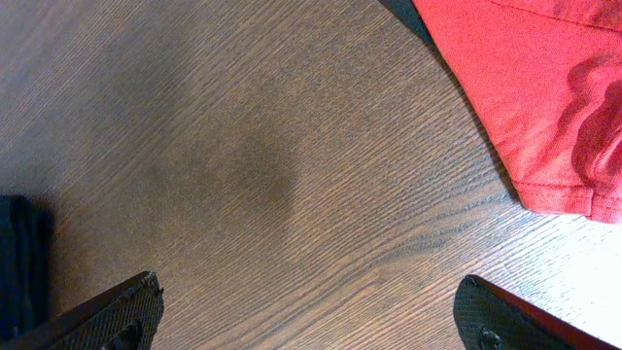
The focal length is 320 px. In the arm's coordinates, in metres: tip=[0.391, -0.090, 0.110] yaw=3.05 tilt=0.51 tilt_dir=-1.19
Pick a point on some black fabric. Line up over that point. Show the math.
Black fabric: pixel (24, 222)
Where the gripper would land: (352, 229)
Error right in the picture ≈ -0.290 m
Error up in the picture ≈ -0.007 m (measured in the arm's xy plane; from this camera angle, the point appears above the landing spot)
Picture right, in the arm's axes = (cos(yaw), sin(yaw)) = (cos(3.05), sin(3.05)) = (-0.996, 0.091)
Picture up, in the arm's axes = (-sin(yaw), cos(yaw)) = (-0.091, -0.996)
Move = error right * picture right + error up * picture up = -0.290 * (-0.996, 0.091) + (-0.007) * (-0.091, -0.996) = (0.289, -0.019) m
Goal = tip + move = (0.391, -0.090) + (0.289, -0.019) = (0.680, -0.109) m
Length of the move = sqrt(0.289^2 + (-0.019)^2) = 0.290 m
Already lined up (within 0.02 m)? 0.290 >= 0.02, so no
